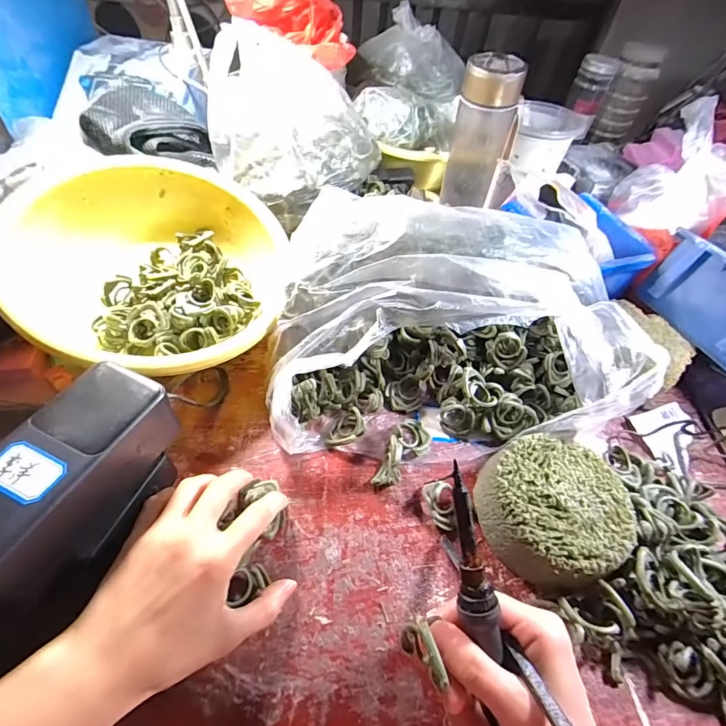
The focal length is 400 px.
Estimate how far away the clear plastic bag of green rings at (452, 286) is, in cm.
36.9
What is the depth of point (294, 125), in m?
0.40
